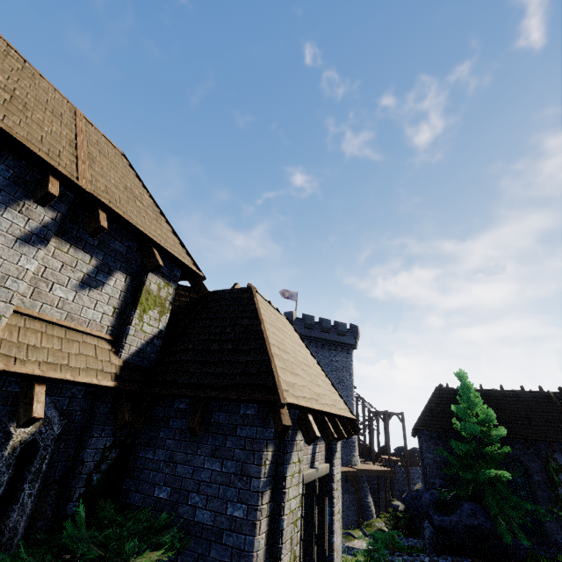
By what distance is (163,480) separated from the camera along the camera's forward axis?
524 cm

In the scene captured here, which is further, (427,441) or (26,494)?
(427,441)

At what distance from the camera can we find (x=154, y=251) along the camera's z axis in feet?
20.2

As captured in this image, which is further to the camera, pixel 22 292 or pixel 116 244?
pixel 116 244

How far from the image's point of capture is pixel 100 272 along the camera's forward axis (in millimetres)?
5562

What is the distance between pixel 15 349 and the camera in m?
3.94

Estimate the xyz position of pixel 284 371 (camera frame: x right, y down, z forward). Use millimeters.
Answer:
(81, 1856, 5738)

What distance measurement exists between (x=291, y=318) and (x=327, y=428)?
98.0 feet

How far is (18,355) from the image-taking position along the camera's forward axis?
12.8 feet

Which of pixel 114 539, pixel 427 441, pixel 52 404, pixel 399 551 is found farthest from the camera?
pixel 427 441

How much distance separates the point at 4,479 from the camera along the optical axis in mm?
3865

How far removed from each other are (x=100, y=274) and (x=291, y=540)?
608 cm

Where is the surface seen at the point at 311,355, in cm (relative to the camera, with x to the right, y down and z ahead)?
(114, 279, 1055)

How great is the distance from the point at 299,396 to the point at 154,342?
344 centimetres

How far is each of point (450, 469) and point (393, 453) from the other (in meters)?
30.9

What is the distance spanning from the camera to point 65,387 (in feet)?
15.7

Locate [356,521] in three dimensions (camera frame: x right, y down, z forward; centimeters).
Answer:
(808, 2556, 2991)

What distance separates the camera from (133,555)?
3.61 meters

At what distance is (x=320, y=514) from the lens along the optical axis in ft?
24.0

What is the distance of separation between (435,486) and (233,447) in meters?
19.6

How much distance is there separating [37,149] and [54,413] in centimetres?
418

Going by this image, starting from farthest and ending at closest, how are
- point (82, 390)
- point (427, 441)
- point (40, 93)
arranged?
1. point (427, 441)
2. point (40, 93)
3. point (82, 390)

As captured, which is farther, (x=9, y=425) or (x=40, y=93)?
(x=40, y=93)
